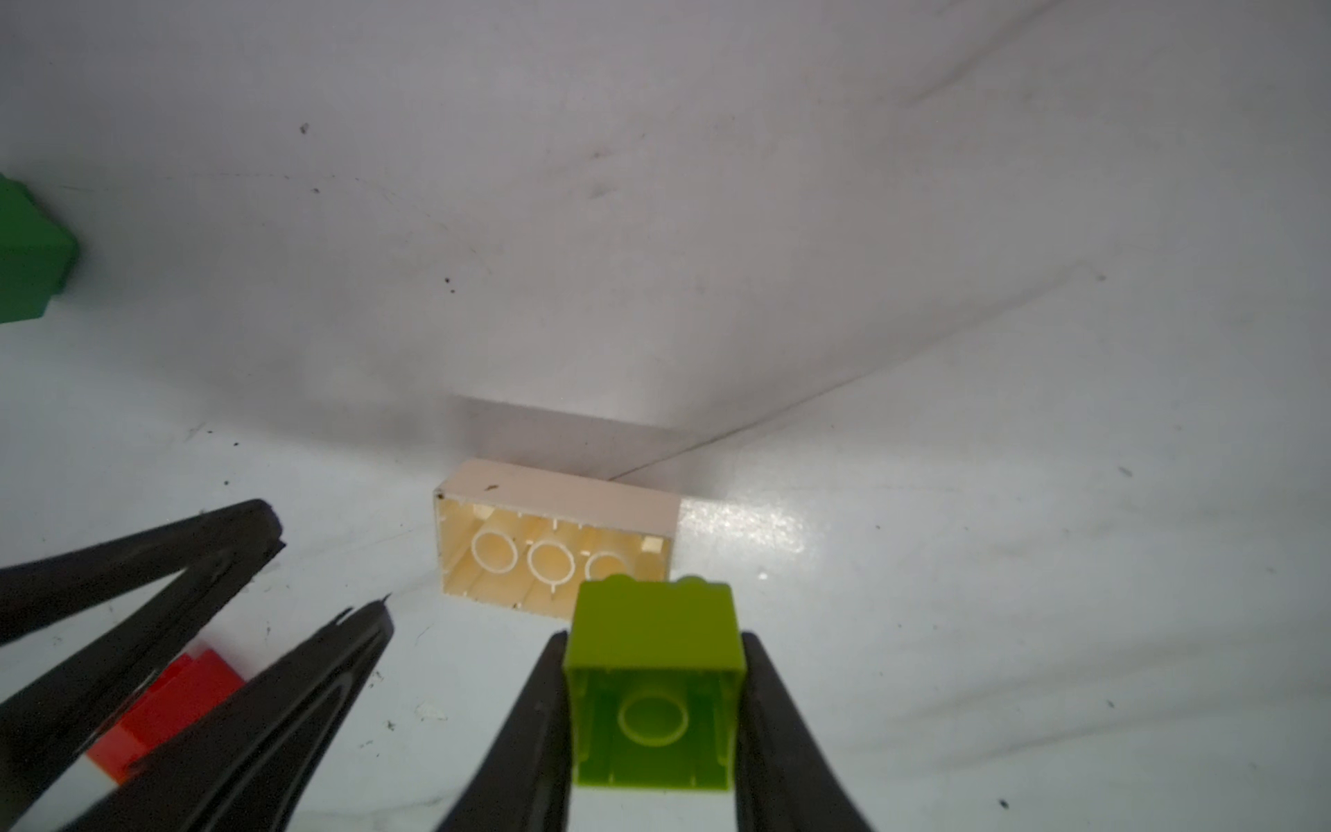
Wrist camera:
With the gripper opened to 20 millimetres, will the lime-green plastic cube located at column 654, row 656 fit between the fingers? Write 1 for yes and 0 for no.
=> 0
